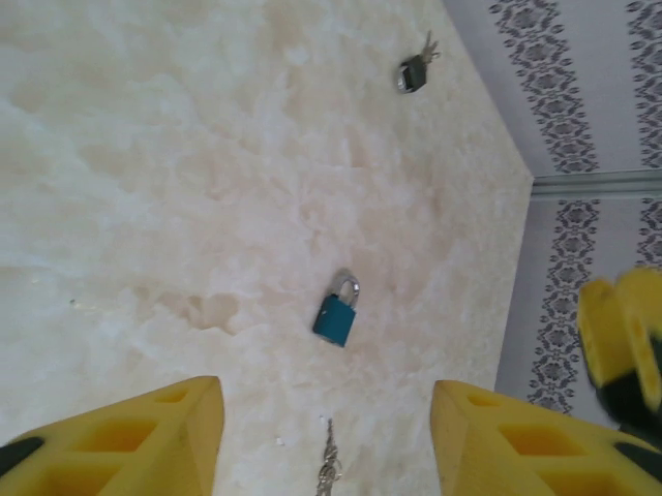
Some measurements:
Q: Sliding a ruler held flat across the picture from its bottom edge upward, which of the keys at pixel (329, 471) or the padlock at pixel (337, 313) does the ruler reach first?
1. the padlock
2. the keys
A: 2
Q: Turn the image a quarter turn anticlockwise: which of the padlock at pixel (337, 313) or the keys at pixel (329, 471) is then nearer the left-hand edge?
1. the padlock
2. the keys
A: 1
